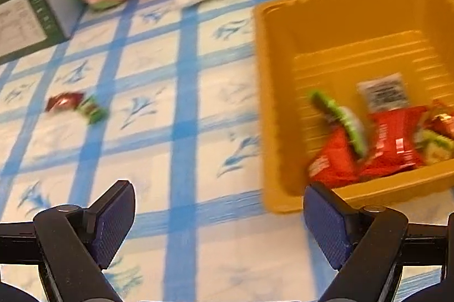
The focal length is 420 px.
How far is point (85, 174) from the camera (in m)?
0.439
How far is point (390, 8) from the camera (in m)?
0.442
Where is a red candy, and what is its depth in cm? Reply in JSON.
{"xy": [332, 168], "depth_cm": 30.9}
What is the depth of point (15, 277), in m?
0.324
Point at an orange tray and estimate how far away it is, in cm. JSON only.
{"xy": [336, 38], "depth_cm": 46.5}
